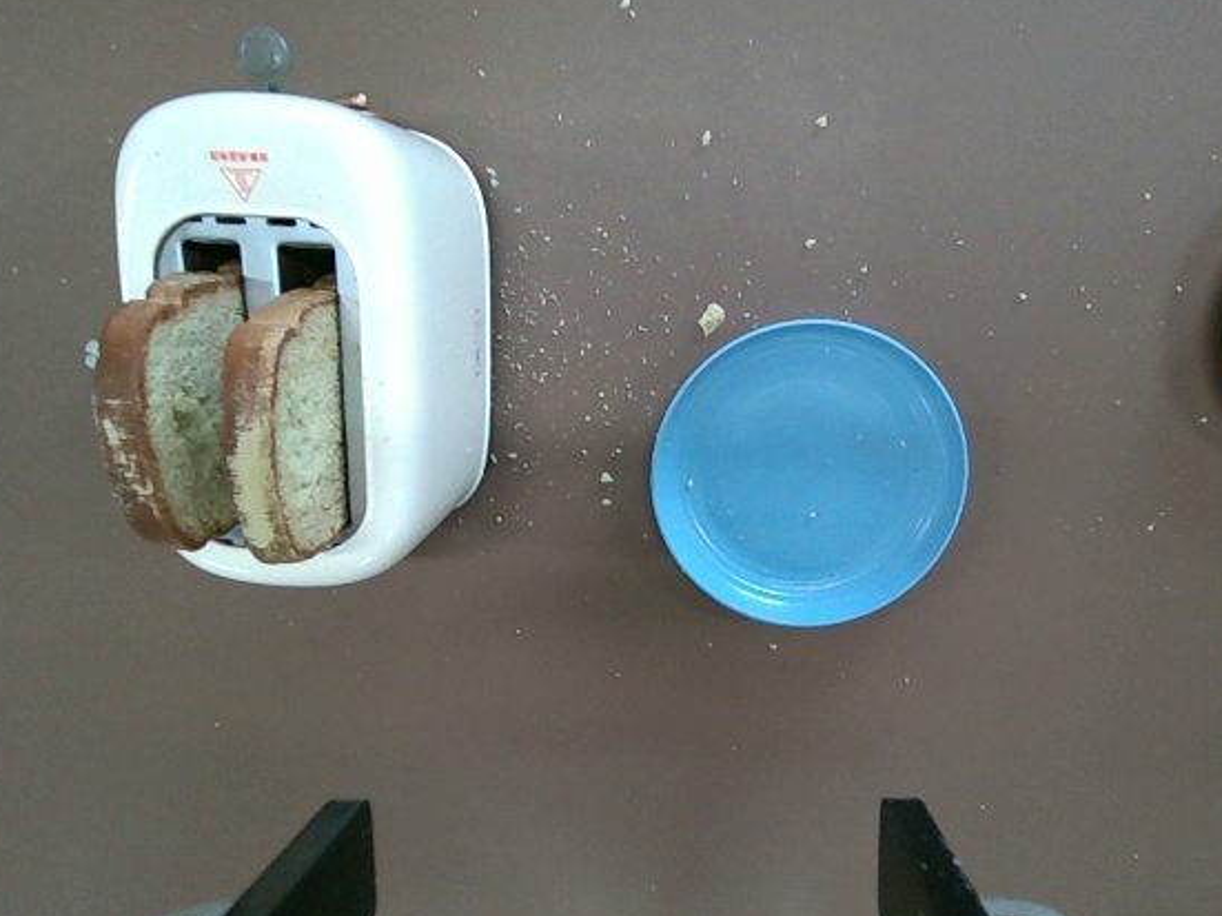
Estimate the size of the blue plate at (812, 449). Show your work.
Real span ≈ 19.7 cm
Edges: (653, 472), (968, 472)
Span in the image = 968 − 653 = 315 px
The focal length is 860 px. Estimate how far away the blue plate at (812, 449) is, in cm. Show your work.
Depth = focal length × real span ÷ span in the image = 860 × 19.7 ÷ 315 = 53.8 cm
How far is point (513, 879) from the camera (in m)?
0.641
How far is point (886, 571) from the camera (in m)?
0.561
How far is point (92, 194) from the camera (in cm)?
51.2
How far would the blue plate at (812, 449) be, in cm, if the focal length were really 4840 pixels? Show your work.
Depth = focal length × real span ÷ span in the image = 4840 × 19.7 ÷ 315 = 302.7 cm
